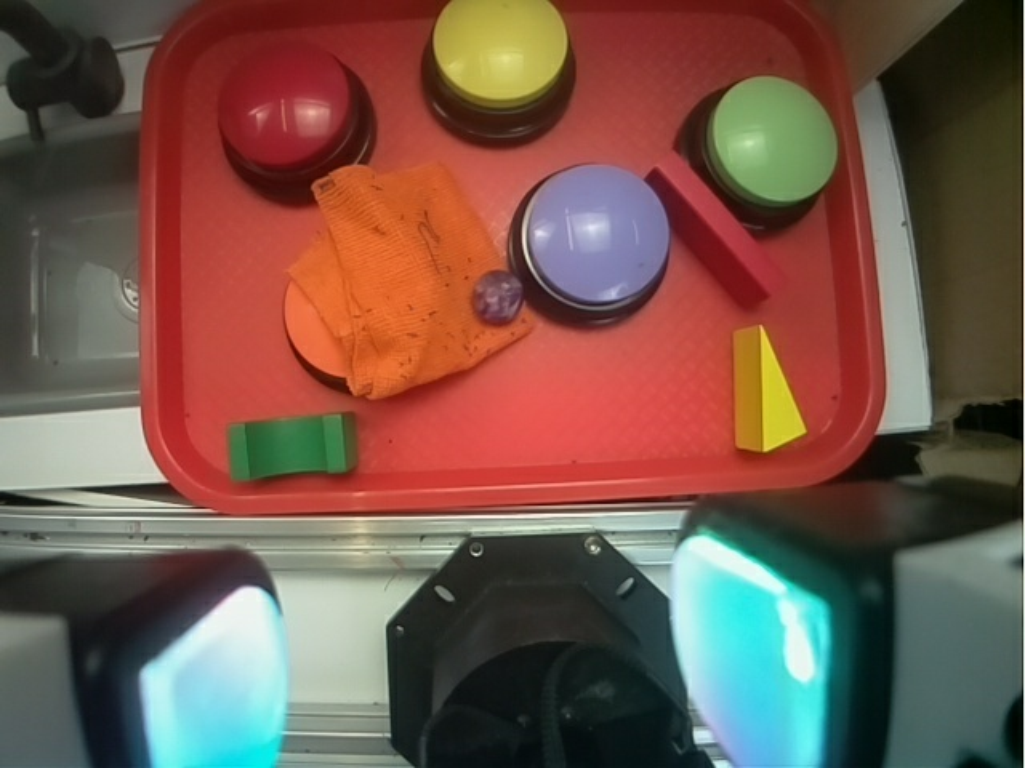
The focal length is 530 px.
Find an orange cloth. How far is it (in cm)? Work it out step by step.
Position in the image: (402, 272)
Edges: (344, 168), (451, 372)
Apparent span = √((451 − 344)² + (372 − 168)²) = 230 px
Physical span ≈ 10.4 cm
Depth = focal length × physical span / apparent span = 530 × 10.4 / 230 = 24.0 cm
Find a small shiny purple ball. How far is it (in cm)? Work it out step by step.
Position in the image: (498, 295)
Edges: (498, 271), (498, 325)
Apparent span = 325 − 271 = 54 px
Physical span ≈ 2.7 cm
Depth = focal length × physical span / apparent span = 530 × 2.7 / 54 = 26.5 cm
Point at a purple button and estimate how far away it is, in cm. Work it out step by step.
Position in the image: (593, 239)
Edges: (536, 189), (654, 289)
Apparent span = √((654 − 536)² + (289 − 189)²) = 155 px
Physical span ≈ 7.8 cm
Depth = focal length × physical span / apparent span = 530 × 7.8 / 155 = 26.7 cm
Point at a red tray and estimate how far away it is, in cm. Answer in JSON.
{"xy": [482, 434], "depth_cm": 28.6}
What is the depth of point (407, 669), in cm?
25.1
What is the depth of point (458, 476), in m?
0.280
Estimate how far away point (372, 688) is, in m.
0.276
